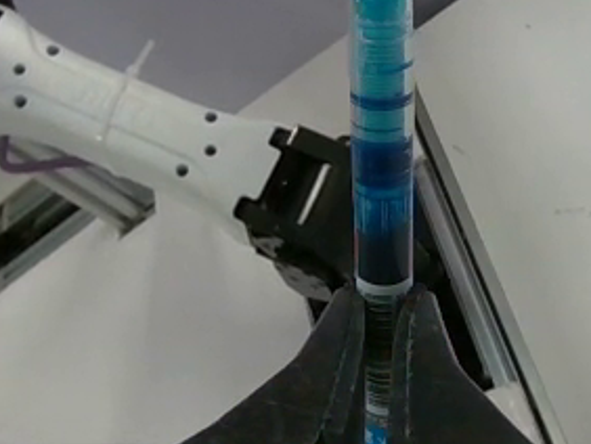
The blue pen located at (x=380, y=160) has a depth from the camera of 12.3 cm.
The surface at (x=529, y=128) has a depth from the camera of 56.9 cm.
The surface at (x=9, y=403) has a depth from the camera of 82.1 cm.
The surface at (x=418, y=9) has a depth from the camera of 74.4 cm.
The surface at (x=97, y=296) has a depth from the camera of 81.6 cm.
